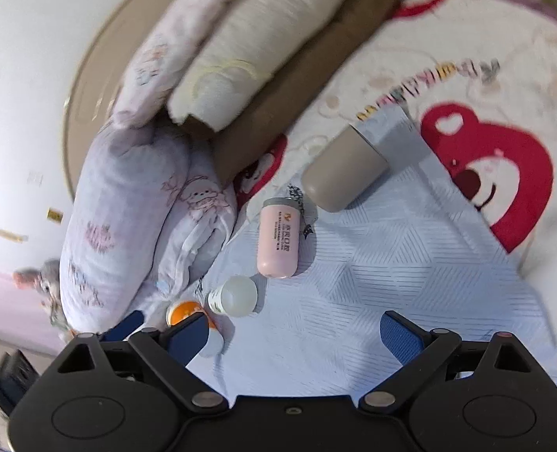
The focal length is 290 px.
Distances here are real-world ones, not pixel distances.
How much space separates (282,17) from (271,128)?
0.240 metres

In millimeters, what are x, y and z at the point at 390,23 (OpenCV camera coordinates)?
(217, -419, 458)

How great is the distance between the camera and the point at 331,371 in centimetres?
32.9

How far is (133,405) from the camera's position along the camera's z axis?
0.047 metres

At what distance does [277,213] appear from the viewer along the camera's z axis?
0.433 metres

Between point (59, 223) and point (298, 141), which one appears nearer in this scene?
point (298, 141)

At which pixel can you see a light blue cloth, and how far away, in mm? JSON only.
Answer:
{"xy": [371, 291], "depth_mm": 328}

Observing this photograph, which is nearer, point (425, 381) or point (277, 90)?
point (425, 381)

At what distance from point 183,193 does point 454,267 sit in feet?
1.783

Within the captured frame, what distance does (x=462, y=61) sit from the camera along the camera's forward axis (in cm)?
33.2

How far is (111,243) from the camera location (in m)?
0.549

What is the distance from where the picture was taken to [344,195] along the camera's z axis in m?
0.367

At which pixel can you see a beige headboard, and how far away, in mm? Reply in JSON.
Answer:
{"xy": [81, 95], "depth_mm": 765}

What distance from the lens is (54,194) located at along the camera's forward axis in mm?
1057

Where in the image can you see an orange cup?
(187, 311)

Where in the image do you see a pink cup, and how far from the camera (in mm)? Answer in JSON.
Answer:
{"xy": [277, 240], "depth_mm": 417}

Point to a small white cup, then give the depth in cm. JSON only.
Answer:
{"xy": [236, 295], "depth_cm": 46.8}

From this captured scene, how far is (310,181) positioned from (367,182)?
7.4cm

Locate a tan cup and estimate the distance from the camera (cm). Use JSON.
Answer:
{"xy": [343, 170], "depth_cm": 34.8}

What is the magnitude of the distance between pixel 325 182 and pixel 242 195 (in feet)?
1.184

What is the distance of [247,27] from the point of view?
0.445 metres

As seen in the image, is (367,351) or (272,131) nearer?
(367,351)

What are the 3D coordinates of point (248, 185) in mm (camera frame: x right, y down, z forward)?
(-70, -95, 682)
